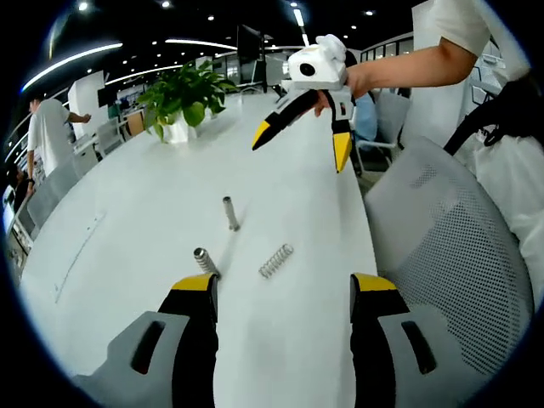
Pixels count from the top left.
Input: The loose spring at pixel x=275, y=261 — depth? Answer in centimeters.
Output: 21.6 cm
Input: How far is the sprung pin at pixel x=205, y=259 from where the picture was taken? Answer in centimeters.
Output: 17.2 cm
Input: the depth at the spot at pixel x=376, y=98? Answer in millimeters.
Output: 1242 mm
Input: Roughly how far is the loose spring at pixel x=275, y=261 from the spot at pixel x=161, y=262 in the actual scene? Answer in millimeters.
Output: 169 mm
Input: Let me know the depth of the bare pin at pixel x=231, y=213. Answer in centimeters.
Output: 24.2 cm
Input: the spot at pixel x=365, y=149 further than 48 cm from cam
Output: yes
